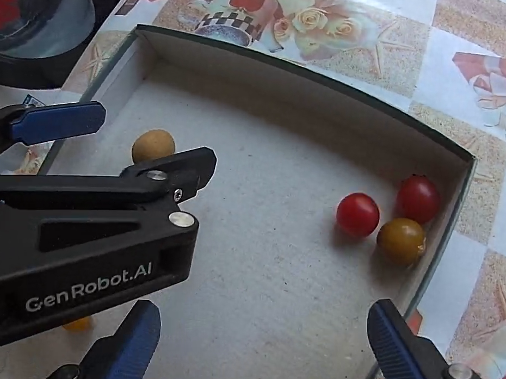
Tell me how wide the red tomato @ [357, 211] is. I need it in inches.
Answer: 0.8 inches
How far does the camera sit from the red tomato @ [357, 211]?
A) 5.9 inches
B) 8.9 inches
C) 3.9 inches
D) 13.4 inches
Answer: A
